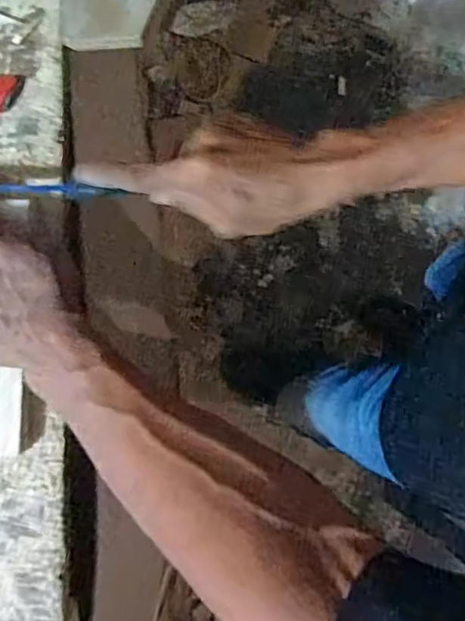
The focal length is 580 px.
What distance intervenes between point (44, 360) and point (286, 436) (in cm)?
92.2

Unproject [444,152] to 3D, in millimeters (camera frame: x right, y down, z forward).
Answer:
(130, -97, 342)

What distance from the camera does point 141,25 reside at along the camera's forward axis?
17.01 inches

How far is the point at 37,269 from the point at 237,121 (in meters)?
1.046

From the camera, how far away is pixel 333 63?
1.300 m

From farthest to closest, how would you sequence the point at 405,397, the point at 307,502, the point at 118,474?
the point at 405,397
the point at 118,474
the point at 307,502

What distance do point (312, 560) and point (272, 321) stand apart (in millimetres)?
1018

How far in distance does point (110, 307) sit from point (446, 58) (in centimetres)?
97.4

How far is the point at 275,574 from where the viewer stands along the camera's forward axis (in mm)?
261

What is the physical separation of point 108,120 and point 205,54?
0.912ft

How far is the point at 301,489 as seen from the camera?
0.291 meters

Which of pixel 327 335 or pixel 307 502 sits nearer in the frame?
pixel 307 502

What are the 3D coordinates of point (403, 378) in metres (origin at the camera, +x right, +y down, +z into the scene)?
(0.177, 0.065, 0.630)

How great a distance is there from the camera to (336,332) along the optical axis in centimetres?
128.4

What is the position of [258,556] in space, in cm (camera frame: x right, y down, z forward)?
(1.0, 9.8, 26.5)

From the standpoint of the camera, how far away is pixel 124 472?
311mm

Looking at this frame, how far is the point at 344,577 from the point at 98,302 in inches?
39.86

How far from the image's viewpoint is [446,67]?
51.35 inches

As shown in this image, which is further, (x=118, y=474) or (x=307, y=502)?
(x=118, y=474)

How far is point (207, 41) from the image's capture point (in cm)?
126.8

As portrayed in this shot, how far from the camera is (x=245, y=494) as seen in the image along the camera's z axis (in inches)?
11.12

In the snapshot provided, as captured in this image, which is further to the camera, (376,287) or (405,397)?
(376,287)

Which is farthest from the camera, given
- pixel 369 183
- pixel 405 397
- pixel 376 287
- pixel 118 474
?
pixel 376 287
